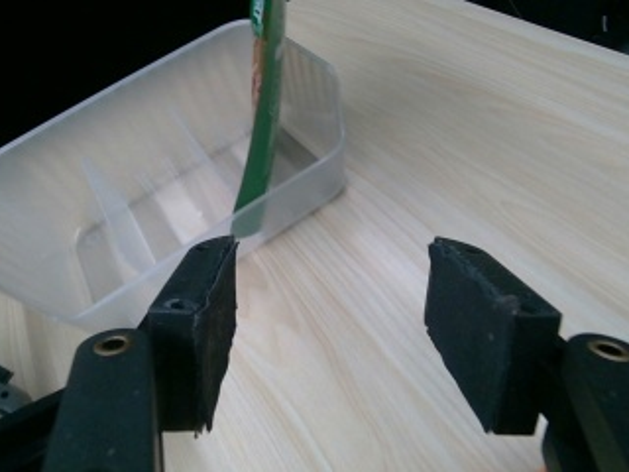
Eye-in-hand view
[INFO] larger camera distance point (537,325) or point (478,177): Point (478,177)
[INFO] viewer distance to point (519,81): 37 cm
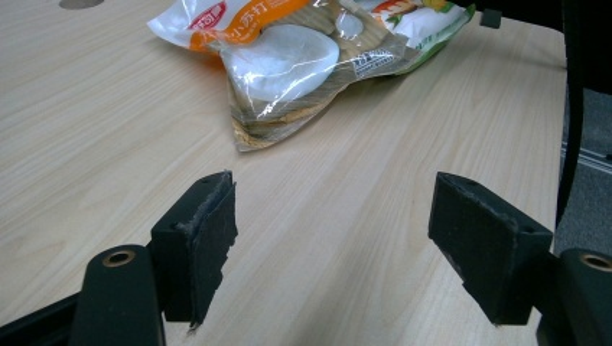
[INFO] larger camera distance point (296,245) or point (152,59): Point (152,59)
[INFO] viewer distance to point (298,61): 23 cm
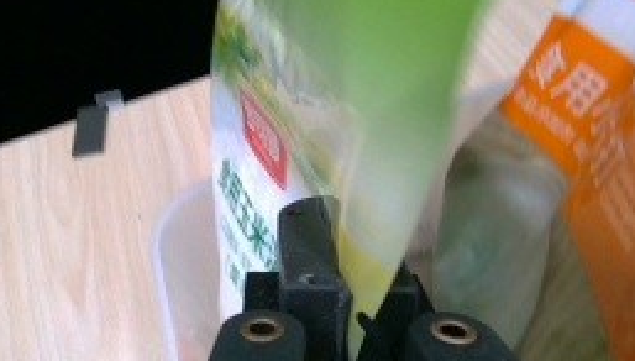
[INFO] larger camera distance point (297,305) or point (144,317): Point (144,317)
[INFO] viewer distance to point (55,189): 33 cm
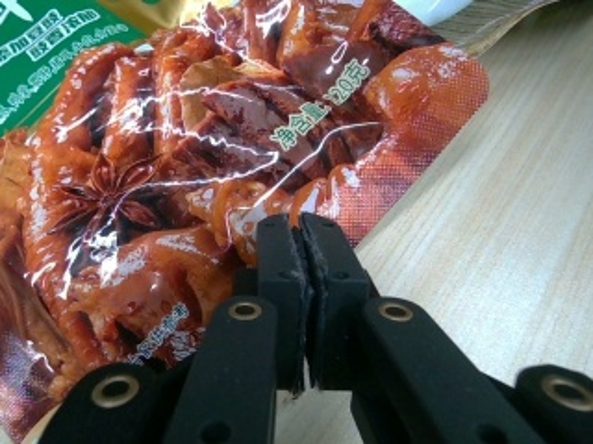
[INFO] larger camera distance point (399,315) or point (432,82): Point (432,82)
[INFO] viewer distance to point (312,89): 12 cm
